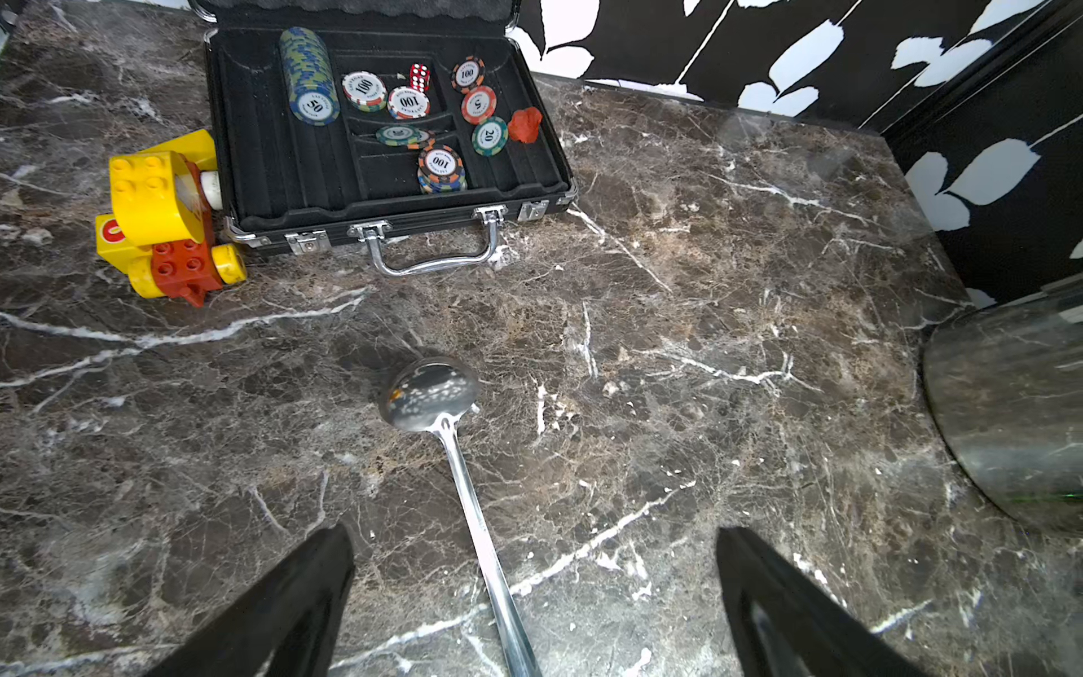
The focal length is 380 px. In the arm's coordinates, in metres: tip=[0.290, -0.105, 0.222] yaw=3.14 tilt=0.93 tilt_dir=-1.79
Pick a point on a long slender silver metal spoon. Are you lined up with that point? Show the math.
Long slender silver metal spoon: pixel (430, 398)
Going straight down, the gripper lands at: (455, 523)
Gap right in the picture ≈ -0.027 m
Gap up in the picture ≈ 0.074 m
Picture right, in the arm's axes = (cos(yaw), sin(yaw)) = (cos(3.14), sin(3.14)) = (-1.000, 0.002)
Picture up, in the arm's axes = (-sin(yaw), cos(yaw)) = (-0.002, -1.000)
Move = gap right × picture right + gap up × picture up = -0.027 × (-1.000, 0.002) + 0.074 × (-0.002, -1.000) = (0.027, -0.074) m
Target = tip + move = (0.290, -0.105) + (0.027, -0.074) = (0.317, -0.179) m
Distance to move = √(0.027² + (-0.074)²) = 0.079 m
Lined up (within 0.02 m)? 0.079 ≥ 0.02, so no
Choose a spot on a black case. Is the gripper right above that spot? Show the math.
Black case: pixel (317, 187)
Going straight down, the gripper lands at: (455, 523)
Gap right in the picture ≈ -0.136 m
Gap up in the picture ≈ 0.242 m
Picture right, in the arm's axes = (cos(yaw), sin(yaw)) = (cos(3.14), sin(3.14)) = (-1.000, 0.002)
Picture up, in the arm's axes = (-sin(yaw), cos(yaw)) = (-0.002, -1.000)
Move = gap right × picture right + gap up × picture up = -0.136 × (-1.000, 0.002) + 0.242 × (-0.002, -1.000) = (0.136, -0.242) m
Target = tip + move = (0.290, -0.105) + (0.136, -0.242) = (0.426, -0.347) m
Distance to move = √(0.136² + (-0.242)²) = 0.278 m
Lined up (within 0.02 m)? 0.278 ≥ 0.02, so no
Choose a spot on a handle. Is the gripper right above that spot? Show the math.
Handle: pixel (513, 626)
Going straight down, the gripper lands at: (455, 523)
Gap right in the picture ≈ 0.044 m
Gap up in the picture ≈ -0.060 m
Picture right, in the arm's axes = (cos(yaw), sin(yaw)) = (cos(3.14), sin(3.14)) = (-1.000, 0.002)
Picture up, in the arm's axes = (-sin(yaw), cos(yaw)) = (-0.002, -1.000)
Move = gap right × picture right + gap up × picture up = 0.044 × (-1.000, 0.002) + (-0.060) × (-0.002, -1.000) = (-0.044, 0.060) m
Target = tip + move = (0.290, -0.105) + (-0.044, 0.060) = (0.246, -0.045) m
Distance to move = √((-0.044)² + 0.060²) = 0.074 m
Lined up (within 0.02 m)? 0.074 ≥ 0.02, so no
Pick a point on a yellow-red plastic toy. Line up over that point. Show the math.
Yellow-red plastic toy: pixel (155, 236)
Going straight down, the gripper lands at: (455, 523)
Gap right in the picture ≈ -0.207 m
Gap up in the picture ≈ 0.158 m
Picture right, in the arm's axes = (cos(yaw), sin(yaw)) = (cos(3.14), sin(3.14)) = (-1.000, 0.002)
Picture up, in the arm's axes = (-sin(yaw), cos(yaw)) = (-0.002, -1.000)
Move = gap right × picture right + gap up × picture up = -0.207 × (-1.000, 0.002) + 0.158 × (-0.002, -1.000) = (0.207, -0.158) m
Target = tip + move = (0.290, -0.105) + (0.207, -0.158) = (0.497, -0.263) m
Distance to move = √(0.207² + (-0.158)²) = 0.260 m
Lined up to begin with (within 0.02 m)? 0.260 ≥ 0.02, so no
